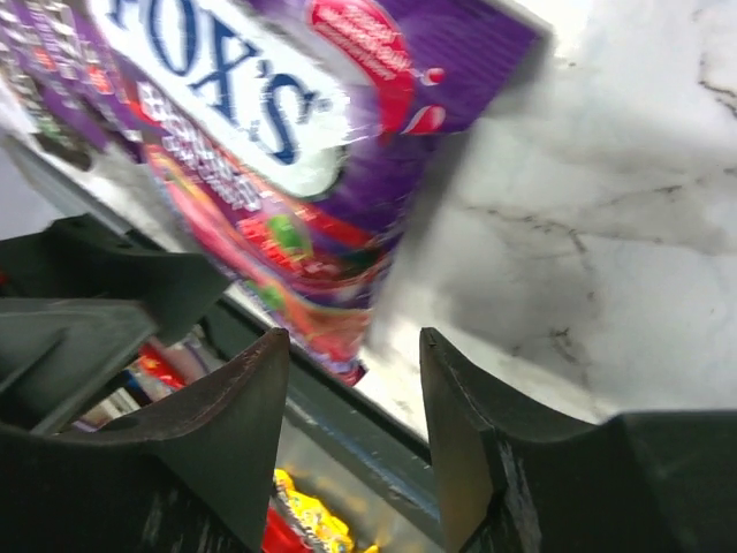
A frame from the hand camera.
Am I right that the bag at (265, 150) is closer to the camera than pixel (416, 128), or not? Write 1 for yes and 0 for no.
0
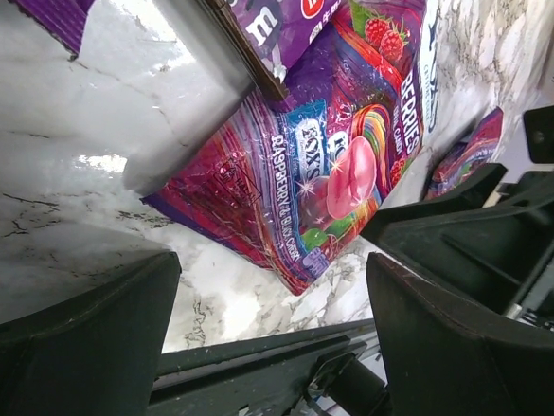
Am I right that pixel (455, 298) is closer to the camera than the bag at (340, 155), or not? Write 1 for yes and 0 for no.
1
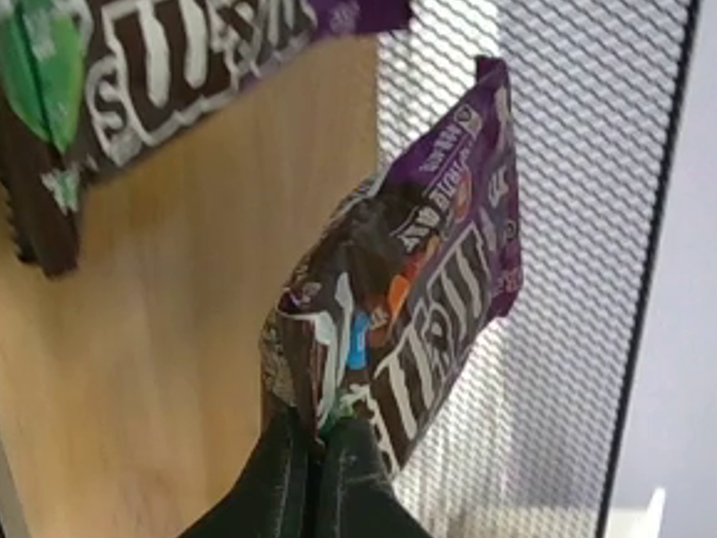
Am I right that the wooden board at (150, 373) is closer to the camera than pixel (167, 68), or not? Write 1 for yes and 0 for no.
0
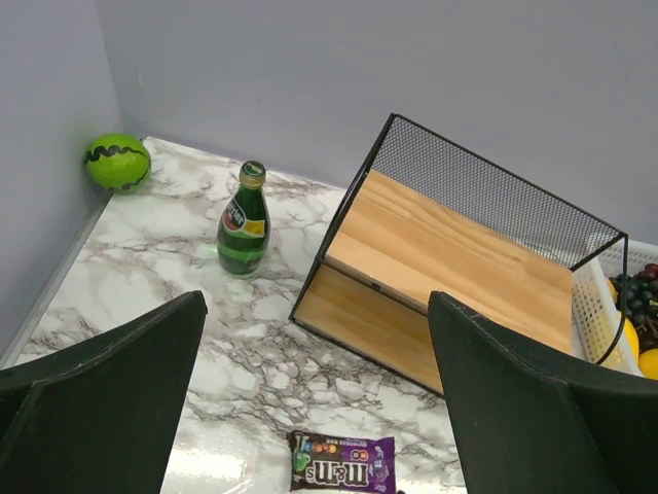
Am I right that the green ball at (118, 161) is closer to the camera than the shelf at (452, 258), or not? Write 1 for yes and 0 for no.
0
